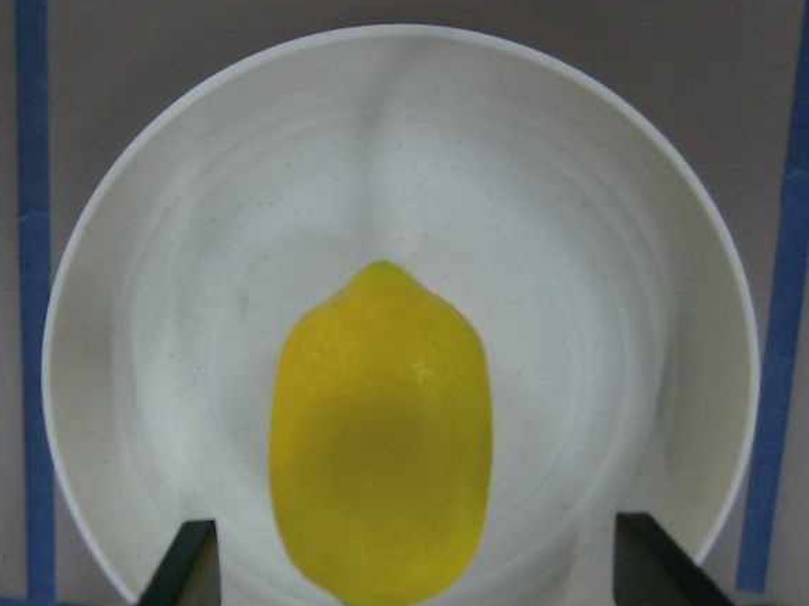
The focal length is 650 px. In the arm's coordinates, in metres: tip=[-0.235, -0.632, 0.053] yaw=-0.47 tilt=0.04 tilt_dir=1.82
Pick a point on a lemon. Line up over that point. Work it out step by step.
Lemon: at (384, 435)
Going straight down, the gripper lands at: (411, 531)
Error right in the image ≈ -0.006 m
Error up in the image ≈ 0.028 m
Image right, in the arm's axes = (cos(yaw), sin(yaw)) = (cos(-0.47), sin(-0.47)) = (0.892, -0.453)
Image up, in the arm's axes = (-sin(yaw), cos(yaw)) = (0.453, 0.892)
Move = error right × image right + error up × image up = -0.006 × (0.892, -0.453) + 0.028 × (0.453, 0.892) = (0.007, 0.028) m
Target = tip + move = (-0.235, -0.632) + (0.007, 0.028) = (-0.228, -0.604) m
Length of the move = √(0.007² + 0.028²) = 0.029 m
Lined up before the move (within 0.02 m)? 0.029 ≥ 0.02, so no
